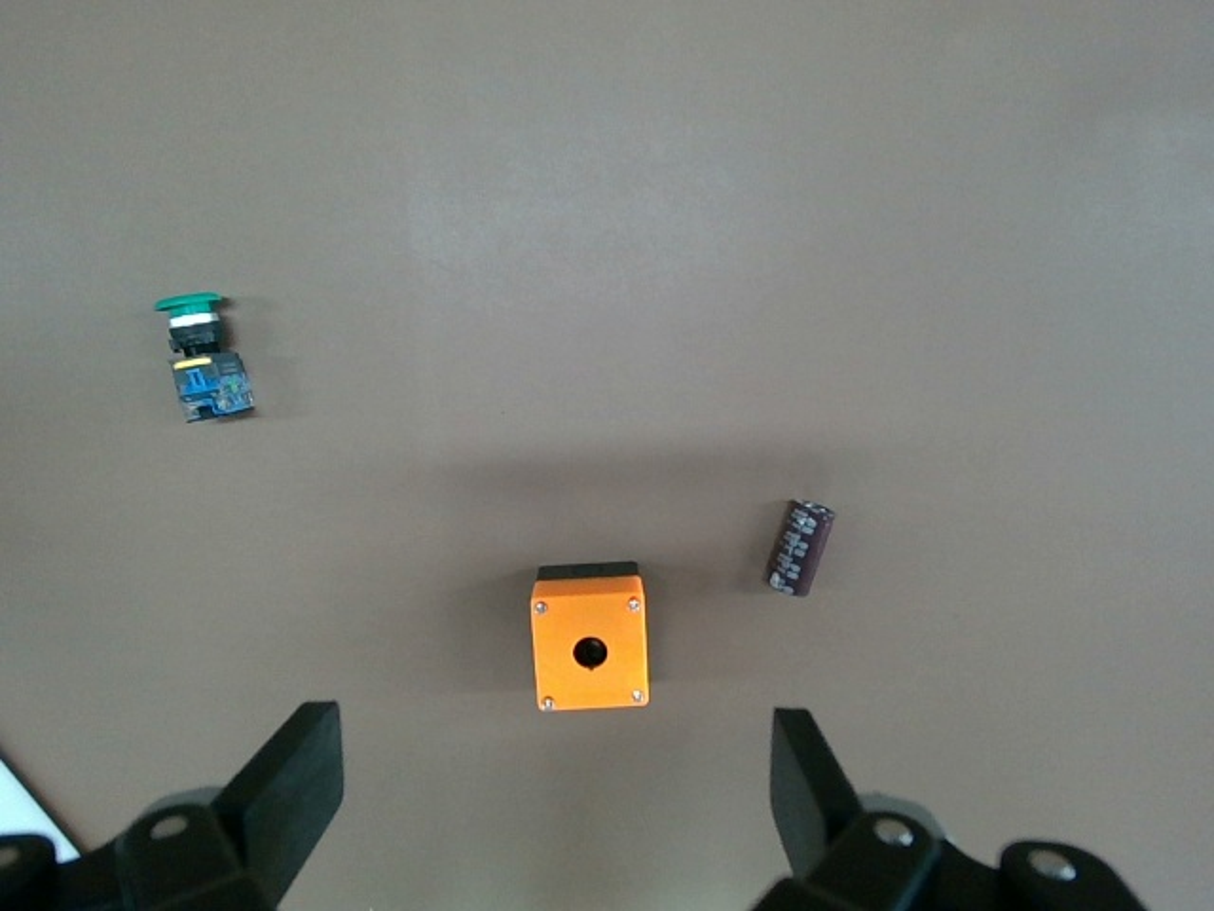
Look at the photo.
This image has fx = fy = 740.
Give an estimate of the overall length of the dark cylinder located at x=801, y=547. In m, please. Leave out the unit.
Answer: 0.065
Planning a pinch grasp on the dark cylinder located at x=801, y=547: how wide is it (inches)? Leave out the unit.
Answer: 1.3
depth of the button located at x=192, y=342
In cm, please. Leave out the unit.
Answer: 45.7
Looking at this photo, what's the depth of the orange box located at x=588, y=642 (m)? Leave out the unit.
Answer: 0.483
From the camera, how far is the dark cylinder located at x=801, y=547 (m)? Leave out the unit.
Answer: 0.496
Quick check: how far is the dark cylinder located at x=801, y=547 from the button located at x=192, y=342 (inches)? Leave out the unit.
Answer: 16.3
